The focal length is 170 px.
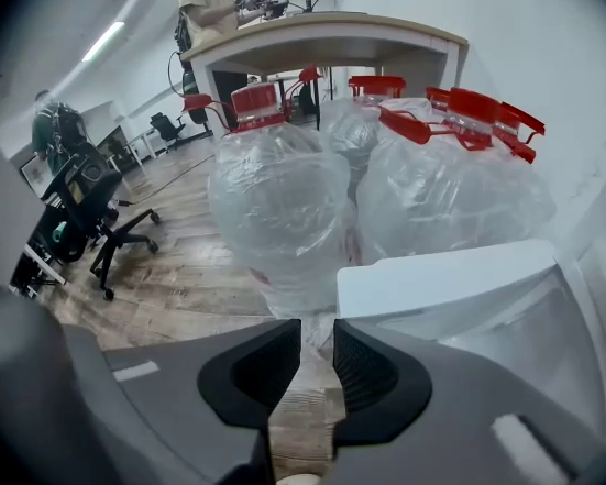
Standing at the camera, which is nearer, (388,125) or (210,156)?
(388,125)

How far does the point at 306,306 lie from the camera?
413 mm

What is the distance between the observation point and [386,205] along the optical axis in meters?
0.187

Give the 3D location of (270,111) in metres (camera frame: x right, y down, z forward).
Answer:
(-0.048, -0.176, 0.190)

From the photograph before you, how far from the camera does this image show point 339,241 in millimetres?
256

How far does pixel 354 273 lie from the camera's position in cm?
11.3

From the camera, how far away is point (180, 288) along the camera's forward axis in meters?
0.618

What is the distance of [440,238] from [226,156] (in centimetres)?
28.6

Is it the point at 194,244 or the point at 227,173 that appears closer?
the point at 227,173

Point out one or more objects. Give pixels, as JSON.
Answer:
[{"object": "table", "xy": [330, 34]}]

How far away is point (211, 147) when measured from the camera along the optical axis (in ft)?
7.078

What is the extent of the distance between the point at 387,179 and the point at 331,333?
1.356 ft

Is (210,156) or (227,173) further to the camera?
(210,156)

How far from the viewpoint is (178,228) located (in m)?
0.916

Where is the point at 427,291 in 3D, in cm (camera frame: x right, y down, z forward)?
(8.8, 3.6, 9.7)

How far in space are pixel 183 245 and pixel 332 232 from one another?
88.6 cm

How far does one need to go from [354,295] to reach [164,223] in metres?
1.354

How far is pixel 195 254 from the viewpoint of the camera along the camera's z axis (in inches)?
28.87
